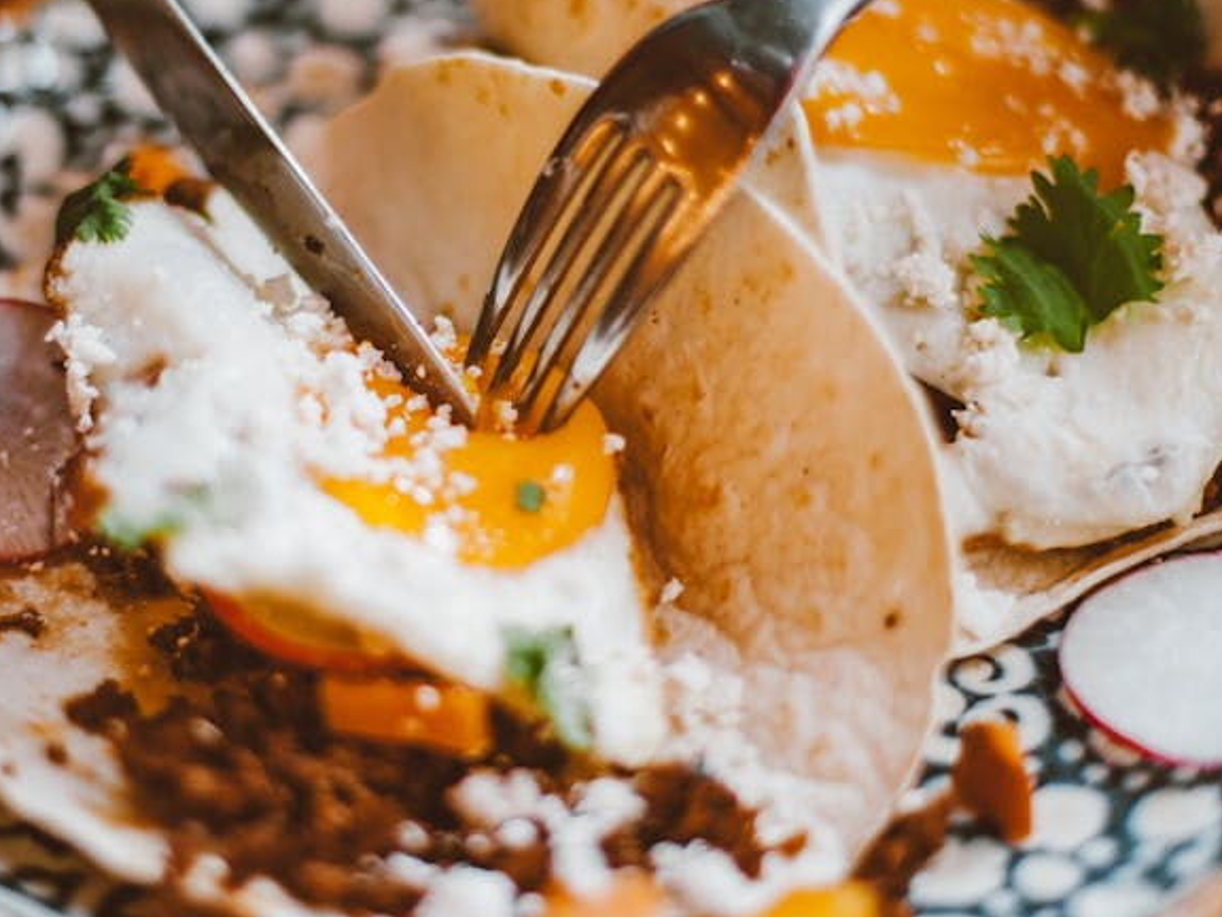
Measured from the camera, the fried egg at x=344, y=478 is 17.2in away.
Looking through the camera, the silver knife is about 18.4in away.
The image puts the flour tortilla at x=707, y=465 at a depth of 18.3in.
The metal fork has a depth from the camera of 17.7in.
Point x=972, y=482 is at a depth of 17.9in.
